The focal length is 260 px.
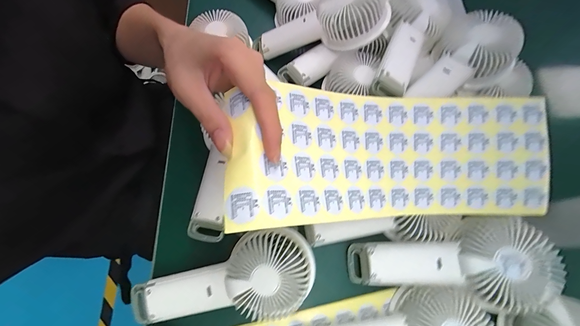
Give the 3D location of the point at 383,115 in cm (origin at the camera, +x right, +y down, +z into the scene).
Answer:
(8.8, -4.4, 24.2)

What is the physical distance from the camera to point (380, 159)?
0.776 feet

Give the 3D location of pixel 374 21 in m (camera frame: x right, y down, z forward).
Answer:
(0.100, -0.169, 0.306)

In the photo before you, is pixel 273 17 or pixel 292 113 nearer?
pixel 292 113

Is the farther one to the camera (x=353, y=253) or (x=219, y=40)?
(x=353, y=253)

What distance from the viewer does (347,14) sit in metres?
0.305

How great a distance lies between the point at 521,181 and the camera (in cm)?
23.5

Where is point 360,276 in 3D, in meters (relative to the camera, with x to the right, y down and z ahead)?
(0.074, 0.121, 0.272)

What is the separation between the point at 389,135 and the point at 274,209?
0.137m

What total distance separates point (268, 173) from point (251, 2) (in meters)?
0.364

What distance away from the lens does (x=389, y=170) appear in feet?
0.787

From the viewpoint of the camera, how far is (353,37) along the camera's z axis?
0.317 m

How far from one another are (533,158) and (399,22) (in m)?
0.213

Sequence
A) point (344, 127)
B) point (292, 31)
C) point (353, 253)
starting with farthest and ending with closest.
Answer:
1. point (292, 31)
2. point (353, 253)
3. point (344, 127)

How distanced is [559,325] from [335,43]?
1.191 feet

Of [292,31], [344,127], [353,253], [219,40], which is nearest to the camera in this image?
[219,40]

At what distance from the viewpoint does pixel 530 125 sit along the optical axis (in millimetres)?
235

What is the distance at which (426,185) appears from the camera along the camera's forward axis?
0.244 m

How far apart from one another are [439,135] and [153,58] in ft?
1.064

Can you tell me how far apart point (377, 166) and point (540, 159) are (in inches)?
5.83

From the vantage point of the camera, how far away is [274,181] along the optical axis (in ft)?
0.582

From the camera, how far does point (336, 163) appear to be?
0.707ft
